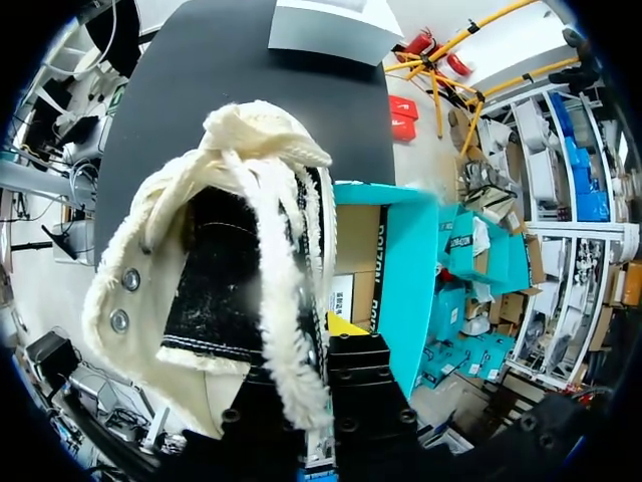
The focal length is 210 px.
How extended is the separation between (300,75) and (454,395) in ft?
9.537

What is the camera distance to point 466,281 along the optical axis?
1.271 metres

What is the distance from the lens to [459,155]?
1443 mm

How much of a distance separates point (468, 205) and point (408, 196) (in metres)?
1.357

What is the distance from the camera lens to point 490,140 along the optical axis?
1.428 metres

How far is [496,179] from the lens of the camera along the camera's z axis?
44.86 inches

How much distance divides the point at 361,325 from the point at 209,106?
562 millimetres

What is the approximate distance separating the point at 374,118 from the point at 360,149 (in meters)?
0.097

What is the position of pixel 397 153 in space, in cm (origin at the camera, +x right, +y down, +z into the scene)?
(50.8, -57.7, 128.0)

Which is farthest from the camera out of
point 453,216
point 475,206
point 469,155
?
point 469,155

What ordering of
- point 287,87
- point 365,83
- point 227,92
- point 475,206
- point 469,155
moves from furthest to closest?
point 469,155 > point 475,206 > point 365,83 > point 287,87 > point 227,92

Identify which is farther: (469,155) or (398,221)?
(469,155)

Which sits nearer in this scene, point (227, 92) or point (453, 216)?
point (227, 92)

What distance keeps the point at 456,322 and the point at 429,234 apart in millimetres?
1468

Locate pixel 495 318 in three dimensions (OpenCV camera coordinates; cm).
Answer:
(152.0, 70.3, 129.2)

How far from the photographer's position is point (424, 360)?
132.0 cm

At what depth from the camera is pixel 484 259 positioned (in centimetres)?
111.6

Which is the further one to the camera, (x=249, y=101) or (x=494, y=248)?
(x=494, y=248)

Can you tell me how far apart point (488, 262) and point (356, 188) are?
142.9 centimetres

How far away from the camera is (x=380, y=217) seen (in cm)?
41.8

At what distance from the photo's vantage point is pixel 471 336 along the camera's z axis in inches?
51.10

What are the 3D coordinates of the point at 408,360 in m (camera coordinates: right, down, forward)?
(0.155, 0.219, 0.311)

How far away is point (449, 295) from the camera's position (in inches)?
48.22
